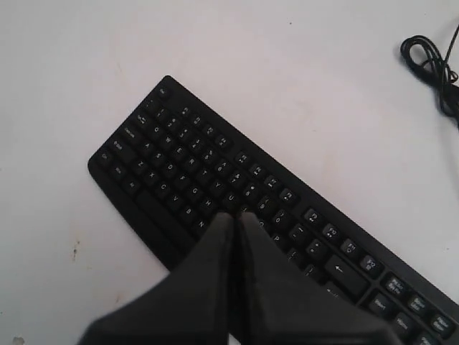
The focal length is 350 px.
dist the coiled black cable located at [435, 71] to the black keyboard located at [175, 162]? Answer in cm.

approximately 26.4 cm

